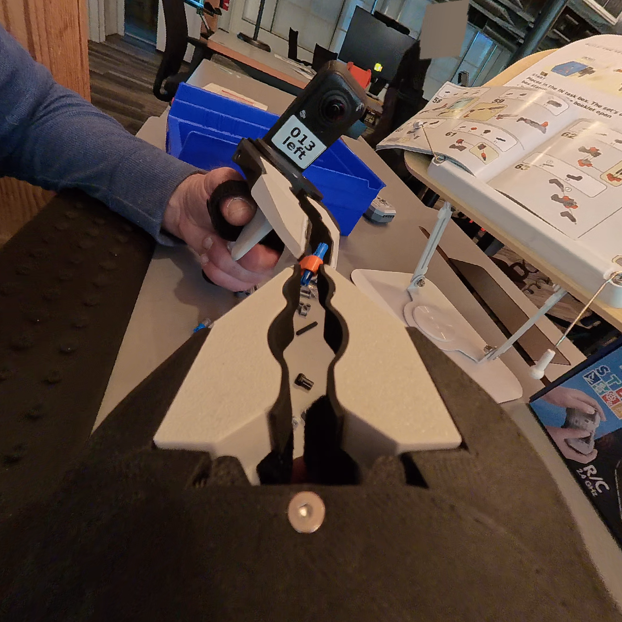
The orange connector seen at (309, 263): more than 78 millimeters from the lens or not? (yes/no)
yes
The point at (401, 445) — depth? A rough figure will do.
Along the camera's viewing axis, the point at (401, 445) is 65 millimeters out.
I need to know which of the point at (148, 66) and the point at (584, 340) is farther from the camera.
Ranking the point at (148, 66) and the point at (584, 340) by depth, the farther comes out as the point at (148, 66).
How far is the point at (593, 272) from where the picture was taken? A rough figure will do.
The point at (593, 272) has a depth from the camera of 235 millimeters.
